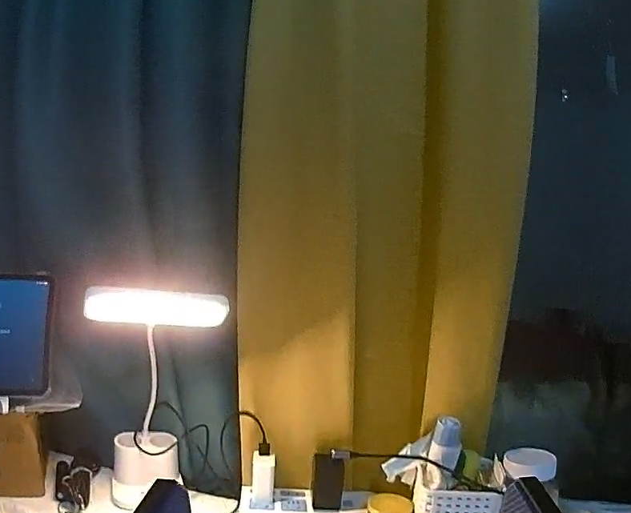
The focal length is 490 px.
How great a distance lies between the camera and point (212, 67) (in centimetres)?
57.3

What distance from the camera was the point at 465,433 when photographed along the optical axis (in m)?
0.542

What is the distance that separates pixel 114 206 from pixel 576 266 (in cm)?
72.0

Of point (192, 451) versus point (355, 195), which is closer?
point (355, 195)

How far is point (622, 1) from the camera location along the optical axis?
0.754 m

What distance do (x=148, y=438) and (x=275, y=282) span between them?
291 mm

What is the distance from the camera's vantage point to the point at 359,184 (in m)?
0.527

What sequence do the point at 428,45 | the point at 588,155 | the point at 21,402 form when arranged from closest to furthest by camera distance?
1. the point at 21,402
2. the point at 428,45
3. the point at 588,155

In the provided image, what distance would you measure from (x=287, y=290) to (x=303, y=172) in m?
0.140

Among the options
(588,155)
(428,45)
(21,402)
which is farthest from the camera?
(588,155)

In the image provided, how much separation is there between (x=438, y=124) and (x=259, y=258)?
10.43 inches

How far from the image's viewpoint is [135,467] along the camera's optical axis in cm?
59.9

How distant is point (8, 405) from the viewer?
504 millimetres

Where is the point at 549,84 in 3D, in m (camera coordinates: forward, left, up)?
(0.733, -0.382, 0.307)

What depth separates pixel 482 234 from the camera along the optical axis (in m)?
0.512

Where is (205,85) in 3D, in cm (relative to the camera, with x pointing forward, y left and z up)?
(56.9, 13.4, 21.3)

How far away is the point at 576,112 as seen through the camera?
74.5 centimetres

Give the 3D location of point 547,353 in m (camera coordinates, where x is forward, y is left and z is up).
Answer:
(0.768, -0.397, -0.156)

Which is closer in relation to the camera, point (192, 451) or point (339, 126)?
point (339, 126)

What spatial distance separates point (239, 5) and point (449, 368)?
20.70 inches

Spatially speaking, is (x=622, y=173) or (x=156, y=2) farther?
(x=622, y=173)

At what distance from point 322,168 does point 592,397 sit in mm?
651

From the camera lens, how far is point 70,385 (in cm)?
56.1
